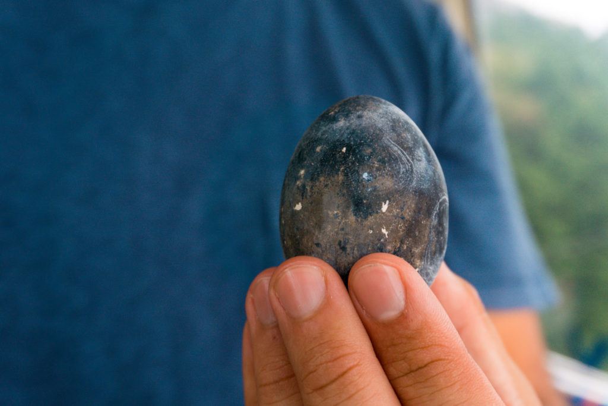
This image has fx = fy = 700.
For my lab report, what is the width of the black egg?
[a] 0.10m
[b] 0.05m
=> b
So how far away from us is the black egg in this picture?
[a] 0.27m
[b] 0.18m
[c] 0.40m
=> b
